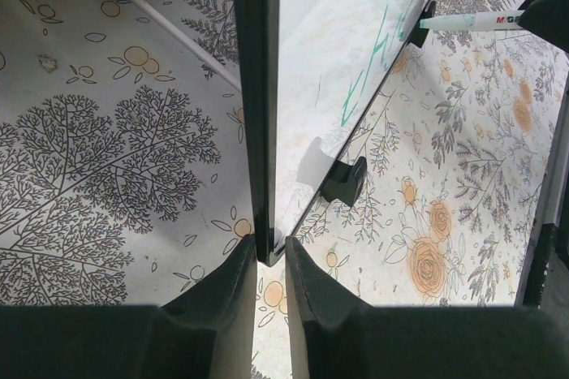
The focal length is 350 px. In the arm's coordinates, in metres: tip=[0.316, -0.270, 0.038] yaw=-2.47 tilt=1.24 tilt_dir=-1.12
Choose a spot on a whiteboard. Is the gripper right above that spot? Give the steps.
Whiteboard: at (339, 34)
Going straight down, the gripper lands at: (243, 250)
Gap right in the image ≈ -0.026 m (measured in the arm's xy plane; from this camera angle, the point appears right of the landing spot)
Gap up in the image ≈ 0.038 m
Image right, in the arm's axes = (cos(yaw), sin(yaw)) = (cos(-2.47), sin(-2.47)) = (-0.783, -0.622)
Image up, in the arm's axes = (-sin(yaw), cos(yaw)) = (0.622, -0.783)
Move = gap right × image right + gap up × image up = -0.026 × (-0.783, -0.622) + 0.038 × (0.622, -0.783) = (0.044, -0.014) m
New position = tip + move = (0.316, -0.270) + (0.044, -0.014) = (0.360, -0.284) m
Length of the move = √(0.044² + (-0.014)²) = 0.046 m
Lined up (within 0.02 m)? 0.046 ≥ 0.02, so no
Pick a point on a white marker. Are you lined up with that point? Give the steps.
White marker: at (484, 20)
Going straight down, the gripper lands at: (243, 250)
Gap right in the image ≈ 0.104 m
Gap up in the image ≈ 0.127 m
Image right, in the arm's axes = (cos(yaw), sin(yaw)) = (cos(-2.47), sin(-2.47)) = (-0.783, -0.622)
Image up, in the arm's axes = (-sin(yaw), cos(yaw)) = (0.622, -0.783)
Move = gap right × image right + gap up × image up = 0.104 × (-0.783, -0.622) + 0.127 × (0.622, -0.783) = (-0.002, -0.164) m
New position = tip + move = (0.316, -0.270) + (-0.002, -0.164) = (0.314, -0.434) m
Length of the move = √((-0.002)² + (-0.164)²) = 0.164 m
Lined up (within 0.02 m)? 0.164 ≥ 0.02, so no
